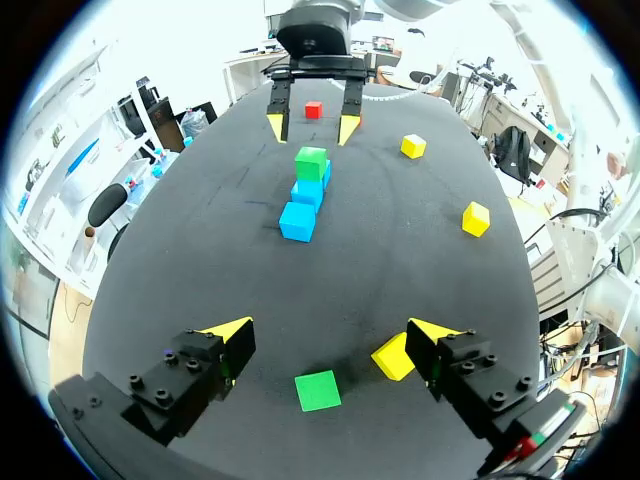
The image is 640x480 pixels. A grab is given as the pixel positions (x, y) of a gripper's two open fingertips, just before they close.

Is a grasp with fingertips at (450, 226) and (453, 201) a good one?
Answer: No

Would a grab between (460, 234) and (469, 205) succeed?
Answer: Yes

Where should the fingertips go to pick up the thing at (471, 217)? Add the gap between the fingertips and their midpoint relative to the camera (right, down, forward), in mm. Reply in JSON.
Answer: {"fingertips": [[457, 215], [486, 230]], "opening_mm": 52, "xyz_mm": [199, -30, 242]}

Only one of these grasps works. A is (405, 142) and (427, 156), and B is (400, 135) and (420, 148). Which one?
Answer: A

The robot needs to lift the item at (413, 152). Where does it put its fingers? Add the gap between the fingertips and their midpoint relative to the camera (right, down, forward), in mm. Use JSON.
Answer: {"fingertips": [[399, 141], [427, 160]], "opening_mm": 67, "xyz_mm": [148, -167, 325]}

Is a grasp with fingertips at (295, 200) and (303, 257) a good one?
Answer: No

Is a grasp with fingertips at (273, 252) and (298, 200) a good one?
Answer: No

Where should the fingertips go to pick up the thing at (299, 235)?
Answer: [[277, 223], [322, 230]]

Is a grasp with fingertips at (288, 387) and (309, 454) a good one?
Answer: No

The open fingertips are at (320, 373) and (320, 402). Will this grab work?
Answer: No

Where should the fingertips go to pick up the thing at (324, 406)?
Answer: [[289, 393], [348, 381]]

